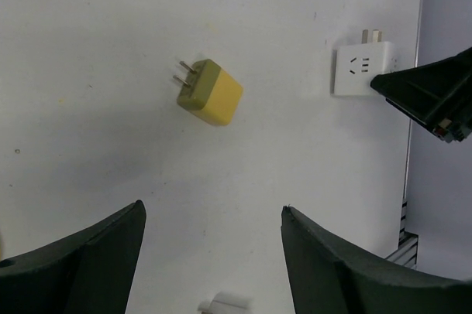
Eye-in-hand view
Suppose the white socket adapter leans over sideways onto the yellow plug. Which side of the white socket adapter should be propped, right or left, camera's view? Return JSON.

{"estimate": "left"}

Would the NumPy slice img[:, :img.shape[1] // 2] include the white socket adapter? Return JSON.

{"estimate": "no"}

